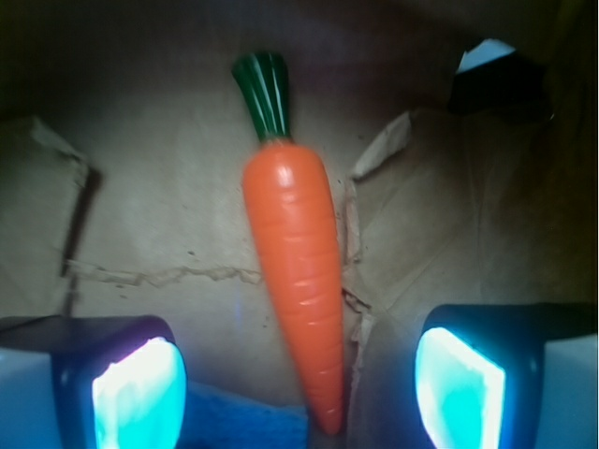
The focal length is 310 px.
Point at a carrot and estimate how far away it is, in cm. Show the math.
Pixel: (294, 271)
Opposite edges: (256, 251), (337, 234)
Size in pixels = √((337 - 256)² + (251 - 234)²) = 83 px
Actual size ≈ 2.6 cm
Depth = focal length × actual size / size in pixels = 310 × 2.6 / 83 = 9.7 cm
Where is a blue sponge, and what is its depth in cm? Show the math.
Pixel: (245, 423)
Opposite edges: (184, 416), (306, 416)
Size in pixels = 306 - 184 = 122 px
Actual size ≈ 3.5 cm
Depth = focal length × actual size / size in pixels = 310 × 3.5 / 122 = 8.9 cm
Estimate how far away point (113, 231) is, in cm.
11.2
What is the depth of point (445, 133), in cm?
11.4
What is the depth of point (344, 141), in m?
0.117
